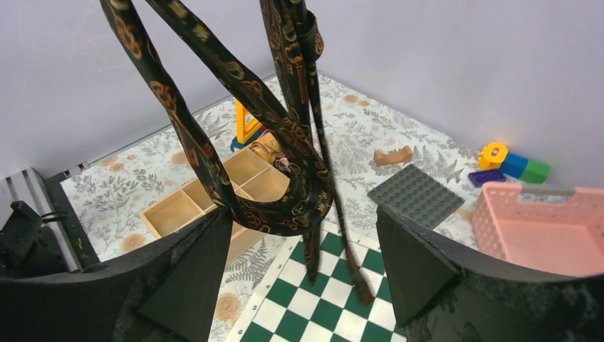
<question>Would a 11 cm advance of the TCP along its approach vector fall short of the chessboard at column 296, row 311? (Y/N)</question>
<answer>N.</answer>
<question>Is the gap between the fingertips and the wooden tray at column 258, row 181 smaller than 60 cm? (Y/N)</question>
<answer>Y.</answer>
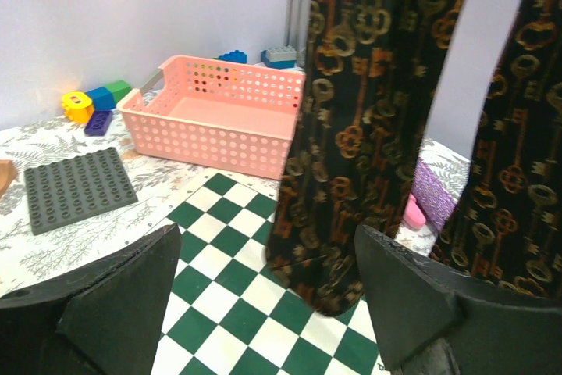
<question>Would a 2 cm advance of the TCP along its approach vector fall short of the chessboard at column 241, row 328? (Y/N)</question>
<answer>Y.</answer>
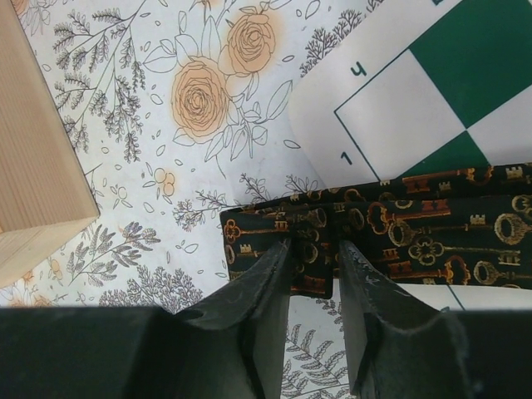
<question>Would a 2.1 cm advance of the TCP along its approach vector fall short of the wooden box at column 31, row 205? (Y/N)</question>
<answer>Y.</answer>
